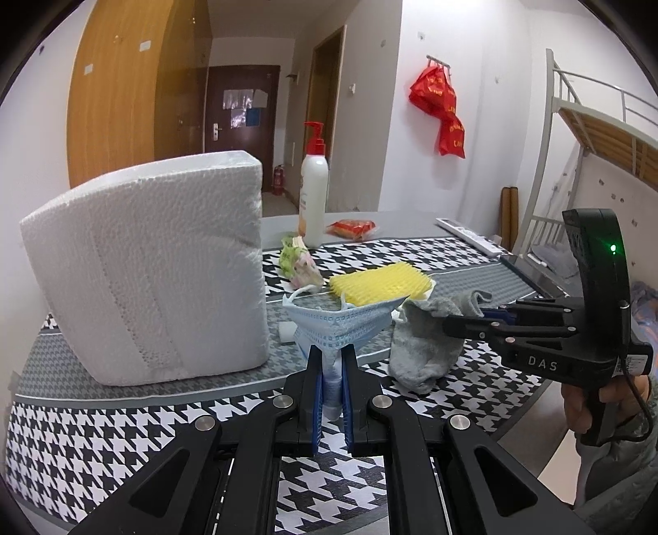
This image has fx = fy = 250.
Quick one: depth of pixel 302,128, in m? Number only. 2.515
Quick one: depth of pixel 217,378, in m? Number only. 0.188
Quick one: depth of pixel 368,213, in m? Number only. 0.592
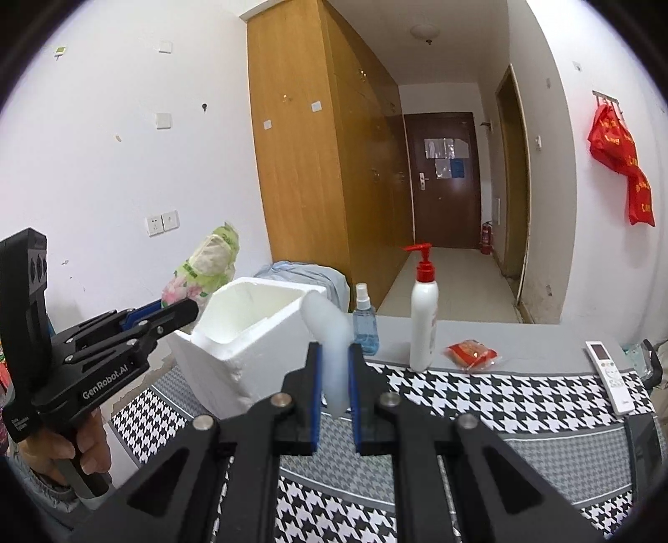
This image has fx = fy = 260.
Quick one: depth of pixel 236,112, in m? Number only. 1.262
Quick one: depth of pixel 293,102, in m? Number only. 1.243
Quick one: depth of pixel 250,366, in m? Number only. 0.227
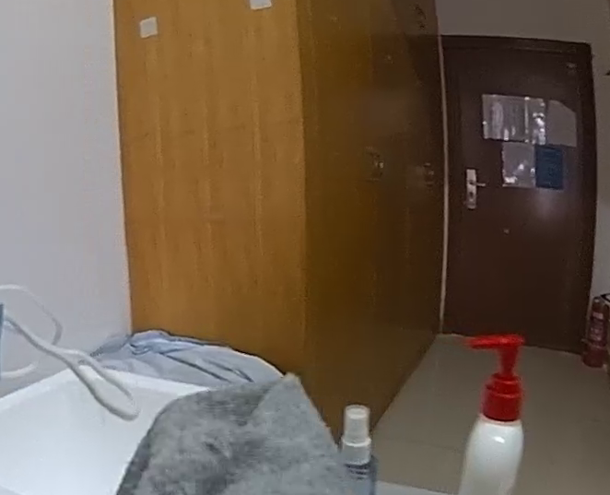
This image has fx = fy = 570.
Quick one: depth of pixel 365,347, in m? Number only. 2.085
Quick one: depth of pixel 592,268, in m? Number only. 3.451
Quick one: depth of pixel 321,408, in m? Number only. 1.675
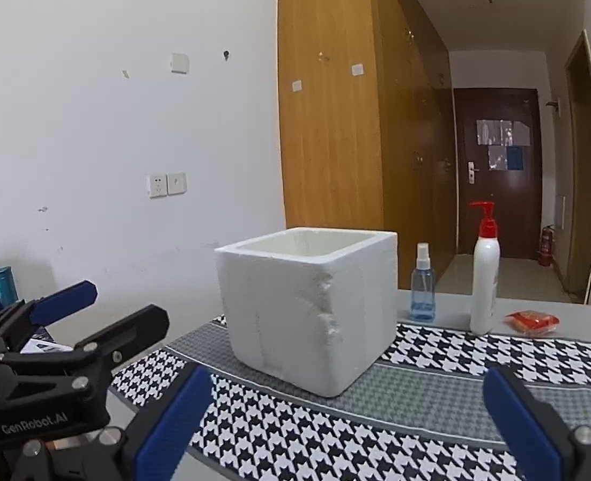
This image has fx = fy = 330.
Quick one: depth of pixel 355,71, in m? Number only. 1.471
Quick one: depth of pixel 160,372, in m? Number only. 0.419
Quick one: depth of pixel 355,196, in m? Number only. 1.614
